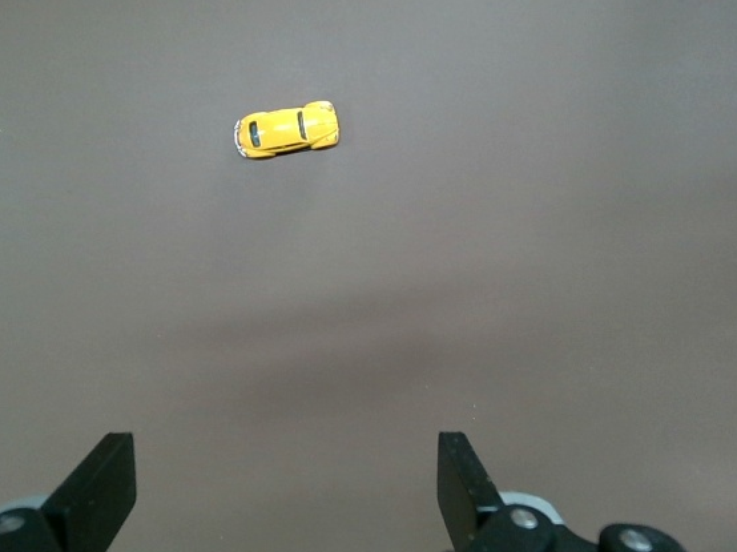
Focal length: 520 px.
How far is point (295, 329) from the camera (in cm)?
58.6
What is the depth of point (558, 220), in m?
0.570
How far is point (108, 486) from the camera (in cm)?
13.2
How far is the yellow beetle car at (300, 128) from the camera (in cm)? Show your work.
Real span: about 10.9 cm
Opposite edges: (234, 141), (336, 121)
Span in pixels = sqrt((336 - 234)^2 + (141 - 121)^2) = 104 px
Depth = focal length * real span / span in pixels = 520 * 10.9 / 104 = 54.5 cm
